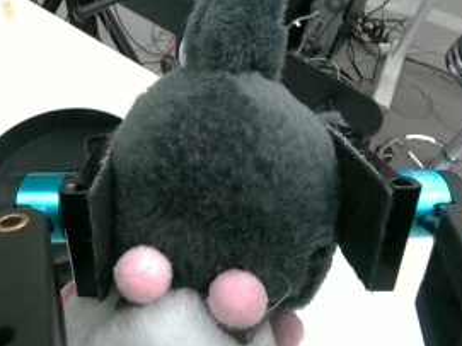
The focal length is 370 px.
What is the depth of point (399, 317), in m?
0.294
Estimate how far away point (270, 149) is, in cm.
7.9
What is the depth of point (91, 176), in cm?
8.2
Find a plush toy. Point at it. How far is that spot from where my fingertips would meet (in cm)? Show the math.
Where the fingertips would meet: pixel (223, 195), depth ≈ 11.2 cm
Plush toy: pixel (222, 161), depth ≈ 7.8 cm
Forward = object depth − fingertip depth = 7.8 − 11.2 = -3.4 cm
Right of the fingertips ≈ -0.3 cm
Down from the fingertips ≈ -0.9 cm
Distance = √(forward² + right² + down²) = √((-3.4)² + (-0.3)² + (-0.9)²) = 3.5 cm
